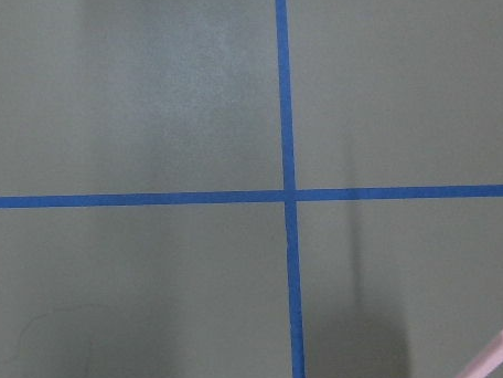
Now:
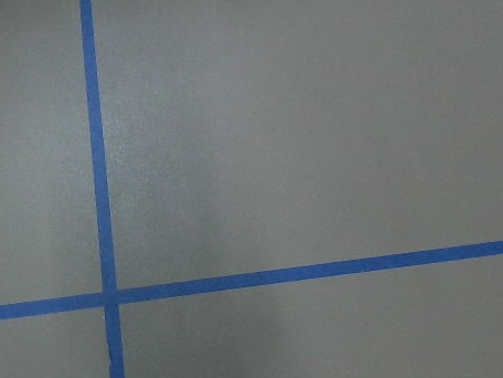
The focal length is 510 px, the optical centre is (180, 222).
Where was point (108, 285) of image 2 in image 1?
[290, 185]
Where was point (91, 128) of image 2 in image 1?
[279, 47]
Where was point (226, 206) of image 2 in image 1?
[396, 127]
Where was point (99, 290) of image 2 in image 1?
[283, 188]
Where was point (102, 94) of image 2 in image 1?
[290, 15]
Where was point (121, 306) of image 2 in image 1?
[298, 203]
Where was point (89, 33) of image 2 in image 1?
out of view
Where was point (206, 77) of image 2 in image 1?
[387, 6]
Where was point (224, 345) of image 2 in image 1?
[384, 243]
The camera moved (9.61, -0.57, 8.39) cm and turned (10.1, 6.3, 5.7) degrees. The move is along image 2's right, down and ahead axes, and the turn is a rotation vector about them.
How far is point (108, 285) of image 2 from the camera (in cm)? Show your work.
Same point in image 1: (290, 185)
Lens distortion: small
Corrected for the turn = (290, 185) rotated by (-10.1, -6.3, -5.7) degrees = (233, 267)
Parallax in x = 233 - 108 = 125 px
Pixels from centre = 233 - 180 = 53 px
Depth = (focal length * move right - pixels from centre * move ahead) / parallax = (510 * 9.61 - 53 * 8.39) / 125 = (4901.1 - 444.67) / 125 = 4456.43 / 125 = 35.7 cm
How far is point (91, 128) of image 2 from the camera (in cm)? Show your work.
Same point in image 1: (279, 47)
Lens distortion: small
Corrected for the turn = (279, 47) rotated by (-10.1, -6.3, -5.7) degrees = (206, 139)
Parallax in x = 206 - 91 = 115 px
Pixels from centre = 206 - 180 = 26 px
Depth = (focal length * move right - pixels from centre * move ahead) / parallax = (510 * 9.61 - 26 * 8.39) / 115 = (4901.1 - 218.14) / 115 = 4682.96 / 115 = 40.7 cm
